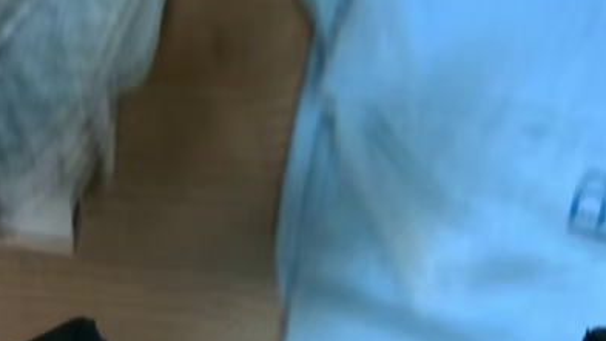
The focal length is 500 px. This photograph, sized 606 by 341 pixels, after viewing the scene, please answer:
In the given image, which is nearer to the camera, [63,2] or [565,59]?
[63,2]

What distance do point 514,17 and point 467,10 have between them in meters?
0.021

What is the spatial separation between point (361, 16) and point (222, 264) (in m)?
0.138

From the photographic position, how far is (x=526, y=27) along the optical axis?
0.710 feet

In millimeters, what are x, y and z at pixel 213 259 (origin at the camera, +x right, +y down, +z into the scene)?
(-44, 45, 255)

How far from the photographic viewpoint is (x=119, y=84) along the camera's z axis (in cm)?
23.8

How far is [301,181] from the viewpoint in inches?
9.53

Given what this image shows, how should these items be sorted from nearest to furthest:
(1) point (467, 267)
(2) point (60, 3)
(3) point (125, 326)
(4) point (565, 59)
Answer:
1. (2) point (60, 3)
2. (4) point (565, 59)
3. (1) point (467, 267)
4. (3) point (125, 326)

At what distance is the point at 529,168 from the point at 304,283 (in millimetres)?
124

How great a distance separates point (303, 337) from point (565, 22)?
19.8 centimetres

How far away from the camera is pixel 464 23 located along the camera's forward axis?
0.219m

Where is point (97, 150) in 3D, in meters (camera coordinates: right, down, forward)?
(-0.097, -0.010, 0.246)

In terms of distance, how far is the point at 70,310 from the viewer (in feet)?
0.882

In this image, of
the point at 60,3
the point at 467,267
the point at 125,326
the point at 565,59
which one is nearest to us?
the point at 60,3

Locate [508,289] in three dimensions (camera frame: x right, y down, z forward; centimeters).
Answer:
(10.4, 6.0, 24.6)

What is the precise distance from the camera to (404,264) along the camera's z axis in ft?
0.812

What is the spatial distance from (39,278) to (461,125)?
8.84 inches

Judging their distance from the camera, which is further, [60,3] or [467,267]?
[467,267]

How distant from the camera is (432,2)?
218 mm

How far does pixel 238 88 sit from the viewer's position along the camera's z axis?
0.234 m

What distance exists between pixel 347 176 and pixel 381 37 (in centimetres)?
6.6

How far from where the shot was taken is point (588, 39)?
21.5cm

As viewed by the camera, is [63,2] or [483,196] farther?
[483,196]
